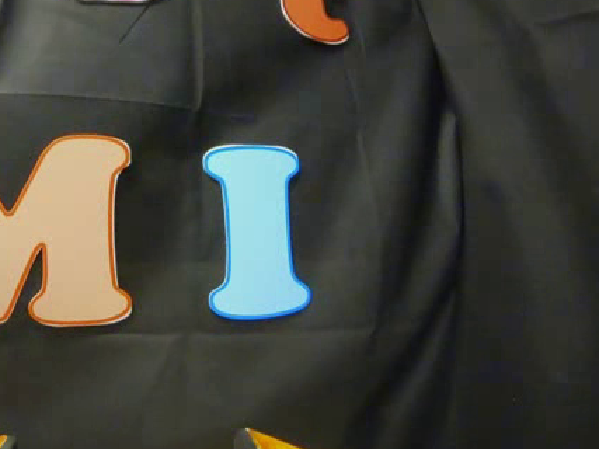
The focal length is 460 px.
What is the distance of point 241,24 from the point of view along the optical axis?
2.524ft

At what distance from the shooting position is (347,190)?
0.82 m

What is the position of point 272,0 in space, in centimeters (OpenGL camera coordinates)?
(-1.0, 51.8, -83.5)

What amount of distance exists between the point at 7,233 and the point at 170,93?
35.4 cm

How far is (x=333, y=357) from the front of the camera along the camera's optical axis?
736 millimetres

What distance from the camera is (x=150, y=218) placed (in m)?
0.63

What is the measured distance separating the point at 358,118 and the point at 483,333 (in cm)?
54.0

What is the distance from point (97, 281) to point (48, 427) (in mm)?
270

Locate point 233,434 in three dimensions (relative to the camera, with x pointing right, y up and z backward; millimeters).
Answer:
(-80, -376, -645)

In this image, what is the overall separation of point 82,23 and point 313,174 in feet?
1.60

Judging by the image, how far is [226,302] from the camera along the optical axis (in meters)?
0.66

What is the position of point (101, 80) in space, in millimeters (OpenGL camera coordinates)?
(-287, 260, -616)

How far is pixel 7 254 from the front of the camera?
51.1cm

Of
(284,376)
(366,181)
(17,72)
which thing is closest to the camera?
(17,72)

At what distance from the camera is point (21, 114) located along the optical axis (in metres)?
0.54

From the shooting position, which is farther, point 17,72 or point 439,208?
point 439,208

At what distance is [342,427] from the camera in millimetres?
759

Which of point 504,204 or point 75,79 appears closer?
point 75,79

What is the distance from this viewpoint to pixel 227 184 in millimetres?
695

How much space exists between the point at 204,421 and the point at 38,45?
2.387ft

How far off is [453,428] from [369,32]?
97.5 cm

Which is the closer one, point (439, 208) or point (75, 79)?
point (75, 79)

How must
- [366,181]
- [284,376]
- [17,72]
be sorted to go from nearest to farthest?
[17,72] < [284,376] < [366,181]
